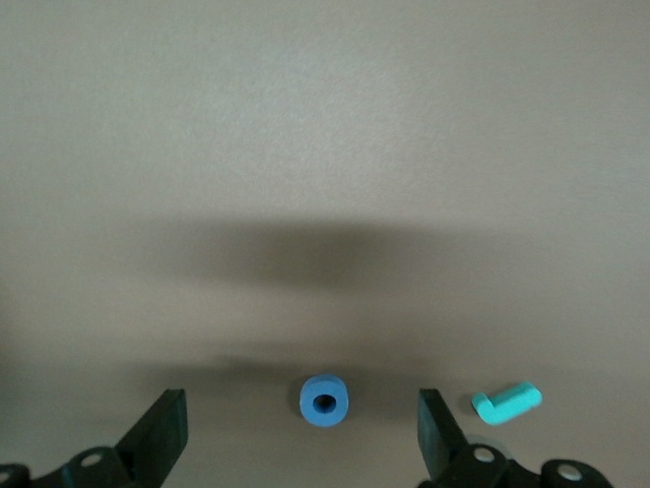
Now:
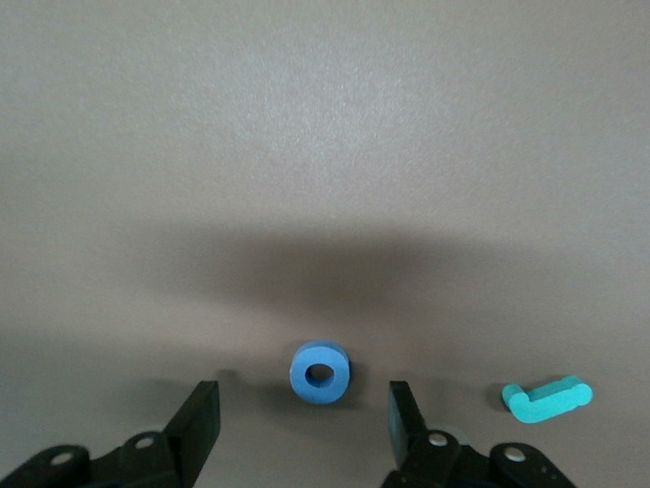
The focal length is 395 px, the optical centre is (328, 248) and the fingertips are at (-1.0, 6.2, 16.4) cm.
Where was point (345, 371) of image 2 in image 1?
[345, 398]
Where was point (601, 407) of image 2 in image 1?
[550, 407]
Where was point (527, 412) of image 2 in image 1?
[492, 415]
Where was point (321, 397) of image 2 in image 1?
[326, 421]
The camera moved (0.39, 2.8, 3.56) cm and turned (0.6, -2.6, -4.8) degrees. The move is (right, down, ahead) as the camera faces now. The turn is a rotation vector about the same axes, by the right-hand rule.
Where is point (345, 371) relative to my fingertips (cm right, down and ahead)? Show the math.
In image 1: (345, 398)
Lens distortion: small
Corrected for the turn = (345, 398) rotated by (-0.6, 2.6, 4.8) degrees = (350, 405)
Disparity in y = 405 − 371 = 34 px
Pixels from centre = 405 − 248 = 157 px
Depth = (focal length × move down − pixels from centre × move ahead) ÷ disparity = (395 × 2.8 − 157 × 3.56) ÷ 34 = (1106 − 558.92) ÷ 34 = 547.08 ÷ 34 = 16.1 cm
Right of the camera = (x − centre x) × depth ÷ focal length = (345 − 328) × 16.1 ÷ 395 = 0.7 cm
Down from the camera = (y − centre y) × depth ÷ focal length = (371 − 248) × 16.1 ÷ 395 = 5.0 cm
Offset = (right, down, depth) − fingertips = (0.7, 5.0, 16.1) − (-1.0, 6.2, 16.4) = (1.7, -1.2, -0.3) cm
Between the fingers? maybe
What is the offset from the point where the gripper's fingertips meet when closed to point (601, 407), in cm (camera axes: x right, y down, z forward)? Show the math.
In image 1: (550, 407)
Lens distortion: small
Corrected for the turn = (550, 407) rotated by (-0.6, 2.6, 4.8) degrees = (560, 436)
Disparity in x = 560 − 601 = -41 px
Pixels from centre = 560 − 328 = 232 px
Depth = (focal length × move right − pixels from centre × move ahead) ÷ disparity = (395 × 0.39 − 232 × 3.56) ÷ (-41) = (154.05 − 825.92) ÷ (-41) = -671.87 ÷ (-41) = 16.4 cm
Right of the camera ≈ 11.5 cm
Down from the camera ≈ 6.7 cm
Offset = (right, down, depth) − fingertips = (11.5, 6.7, 16.4) − (-1.0, 6.2, 16.4) = (12.5, 0.5, 0.0) cm
Between the fingers? no
